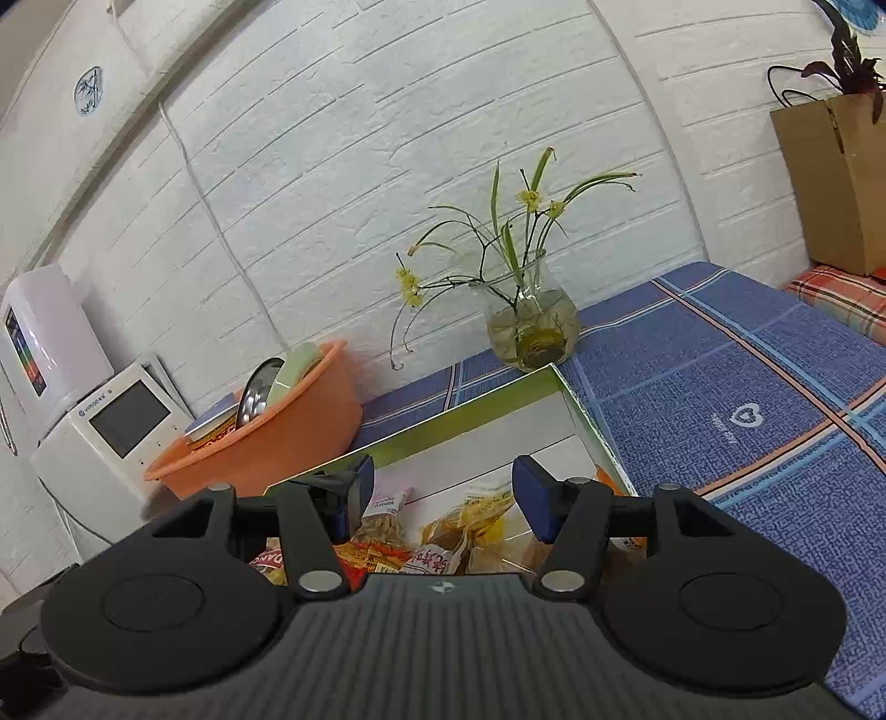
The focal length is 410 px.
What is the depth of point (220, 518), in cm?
7.0
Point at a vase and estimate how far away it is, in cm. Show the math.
Pixel: (530, 313)
Edge pixels: (487, 333), (571, 301)
Span in pixels = √((571 - 487)² + (333 - 301)²) = 90 px
True span ≈ 10.7 cm
Distance from the camera = focal length · true span / span in pixels = 410 · 10.7 / 90 = 48.7 cm
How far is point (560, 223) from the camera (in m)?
0.54
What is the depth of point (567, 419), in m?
0.32
